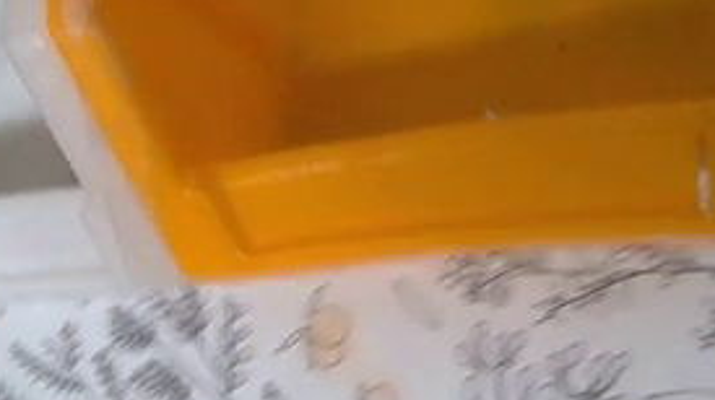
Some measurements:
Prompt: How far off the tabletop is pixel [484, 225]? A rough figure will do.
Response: Its height is 4 cm.

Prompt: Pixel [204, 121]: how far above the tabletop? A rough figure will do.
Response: Its height is 4 cm.

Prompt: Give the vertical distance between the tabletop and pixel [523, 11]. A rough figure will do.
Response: It's 0 cm up.

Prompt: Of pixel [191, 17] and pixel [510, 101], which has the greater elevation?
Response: It's pixel [191, 17].

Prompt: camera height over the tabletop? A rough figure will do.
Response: It's 22 cm up.

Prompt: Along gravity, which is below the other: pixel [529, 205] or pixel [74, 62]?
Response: Pixel [529, 205] is lower.

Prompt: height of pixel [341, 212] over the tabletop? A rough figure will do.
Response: Its height is 4 cm.

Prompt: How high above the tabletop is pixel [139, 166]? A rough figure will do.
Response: Its height is 5 cm.

